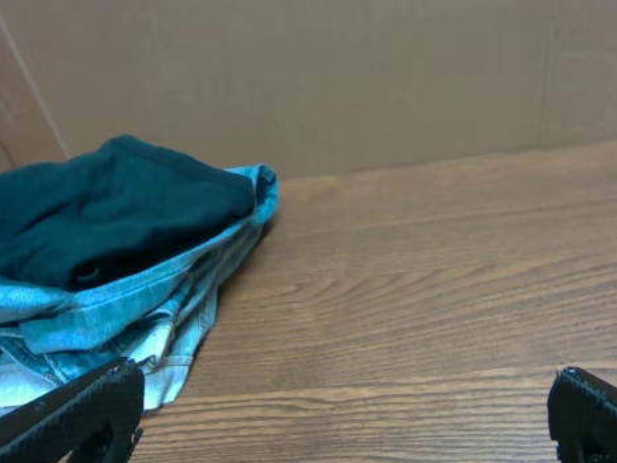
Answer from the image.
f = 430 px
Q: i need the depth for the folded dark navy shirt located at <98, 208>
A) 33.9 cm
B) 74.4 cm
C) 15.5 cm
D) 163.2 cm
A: A)
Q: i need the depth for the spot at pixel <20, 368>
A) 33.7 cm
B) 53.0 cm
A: A)
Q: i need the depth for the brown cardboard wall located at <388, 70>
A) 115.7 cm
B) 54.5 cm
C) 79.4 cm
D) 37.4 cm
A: B)
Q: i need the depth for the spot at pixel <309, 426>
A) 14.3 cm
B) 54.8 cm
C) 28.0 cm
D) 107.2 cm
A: C)
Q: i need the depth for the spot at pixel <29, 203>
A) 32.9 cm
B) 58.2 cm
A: A)
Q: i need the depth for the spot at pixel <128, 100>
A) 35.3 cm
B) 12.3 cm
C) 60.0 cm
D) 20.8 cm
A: C)
